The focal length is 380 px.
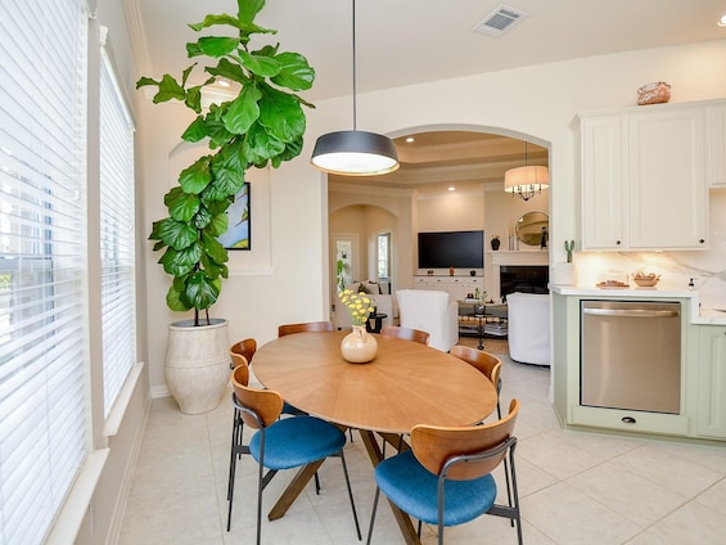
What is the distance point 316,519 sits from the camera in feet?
6.34

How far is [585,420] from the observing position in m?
2.79

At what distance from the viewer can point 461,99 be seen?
11.7 ft

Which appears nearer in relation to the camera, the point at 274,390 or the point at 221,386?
the point at 274,390

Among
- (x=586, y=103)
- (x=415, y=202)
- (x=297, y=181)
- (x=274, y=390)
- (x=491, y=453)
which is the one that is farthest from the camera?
(x=415, y=202)

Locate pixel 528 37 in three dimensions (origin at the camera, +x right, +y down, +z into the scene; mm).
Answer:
(1281, -1809, 2910)

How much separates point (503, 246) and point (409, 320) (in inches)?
156

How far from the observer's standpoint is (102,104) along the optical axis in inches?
75.1

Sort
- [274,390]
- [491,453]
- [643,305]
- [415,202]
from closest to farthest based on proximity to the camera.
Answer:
1. [491,453]
2. [274,390]
3. [643,305]
4. [415,202]

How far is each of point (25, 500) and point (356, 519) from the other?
1343mm

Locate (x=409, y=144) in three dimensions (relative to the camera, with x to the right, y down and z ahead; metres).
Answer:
(0.80, -2.19, 6.48)

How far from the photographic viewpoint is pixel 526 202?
762 centimetres

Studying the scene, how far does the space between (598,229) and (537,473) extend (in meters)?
1.87

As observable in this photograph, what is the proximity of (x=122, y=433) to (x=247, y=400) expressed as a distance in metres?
1.01

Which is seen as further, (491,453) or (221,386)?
(221,386)

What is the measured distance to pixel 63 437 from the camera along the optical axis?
4.05 ft

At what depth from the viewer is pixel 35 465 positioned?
103 centimetres

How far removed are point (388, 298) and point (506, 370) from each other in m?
2.61

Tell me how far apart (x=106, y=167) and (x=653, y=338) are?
3576 millimetres

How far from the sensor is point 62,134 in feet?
4.26

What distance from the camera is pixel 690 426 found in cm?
258

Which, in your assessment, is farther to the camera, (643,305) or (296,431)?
(643,305)

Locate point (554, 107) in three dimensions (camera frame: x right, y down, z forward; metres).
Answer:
(1.69, -1.45, 3.31)
